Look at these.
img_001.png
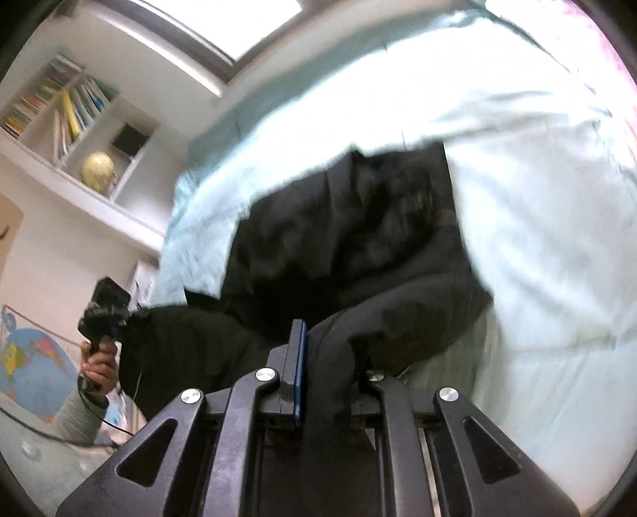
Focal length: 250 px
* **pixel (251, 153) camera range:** 0.785 metres.
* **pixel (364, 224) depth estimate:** 0.301 metres.
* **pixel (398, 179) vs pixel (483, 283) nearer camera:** Pixel (483, 283).
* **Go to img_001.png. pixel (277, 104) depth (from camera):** 0.832 metres.
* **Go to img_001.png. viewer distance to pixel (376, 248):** 0.292 metres.
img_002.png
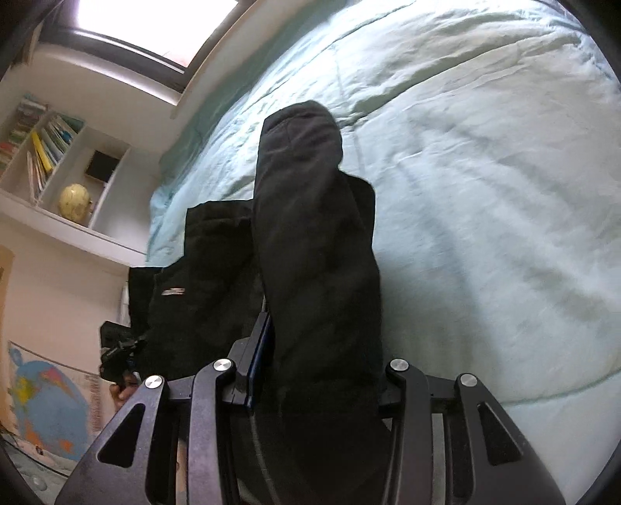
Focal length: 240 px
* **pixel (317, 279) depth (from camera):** 0.089 metres.
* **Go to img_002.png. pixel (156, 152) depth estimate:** 1.005 metres.
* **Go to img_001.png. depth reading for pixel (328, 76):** 0.699 metres.
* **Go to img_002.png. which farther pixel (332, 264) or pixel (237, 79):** Pixel (237, 79).
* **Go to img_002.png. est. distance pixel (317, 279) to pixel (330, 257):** 0.010 metres.
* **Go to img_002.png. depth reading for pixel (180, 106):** 0.781 metres.
